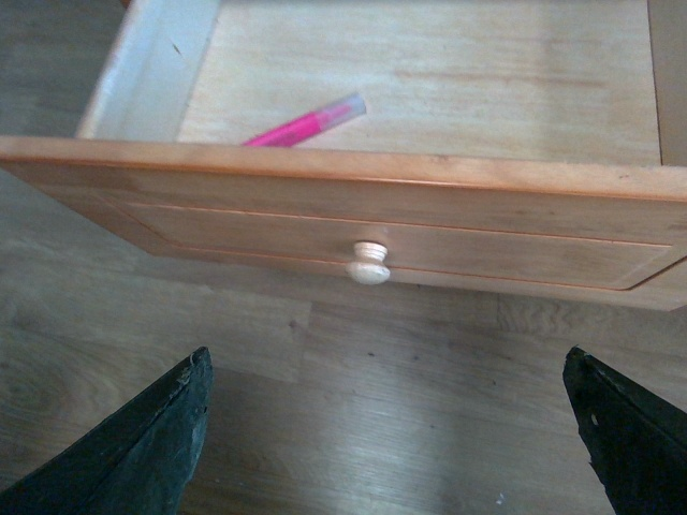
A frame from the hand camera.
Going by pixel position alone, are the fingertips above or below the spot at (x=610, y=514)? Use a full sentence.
In the frame, the fingertips are above the spot at (x=610, y=514).

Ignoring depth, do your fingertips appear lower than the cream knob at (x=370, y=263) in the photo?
Yes.

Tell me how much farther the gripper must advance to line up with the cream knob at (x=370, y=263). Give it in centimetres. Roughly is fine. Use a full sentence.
Looking down the gripper's axis, the fingertips are behind the cream knob at (x=370, y=263) by 12 centimetres.

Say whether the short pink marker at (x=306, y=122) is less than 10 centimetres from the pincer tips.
no

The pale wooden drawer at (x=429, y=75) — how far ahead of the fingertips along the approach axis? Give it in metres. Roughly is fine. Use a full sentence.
In the gripper's forward direction, the gap from the tips to the pale wooden drawer at (x=429, y=75) measures 0.26 metres.

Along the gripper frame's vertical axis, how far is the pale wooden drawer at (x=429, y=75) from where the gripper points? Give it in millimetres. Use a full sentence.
The gripper's vertical error to the pale wooden drawer at (x=429, y=75), expressed in its own frame, is 33 millimetres up.

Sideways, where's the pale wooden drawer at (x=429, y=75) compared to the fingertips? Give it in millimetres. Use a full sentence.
For the fingers to line up with the pale wooden drawer at (x=429, y=75), the hand should shift 54 millimetres right.

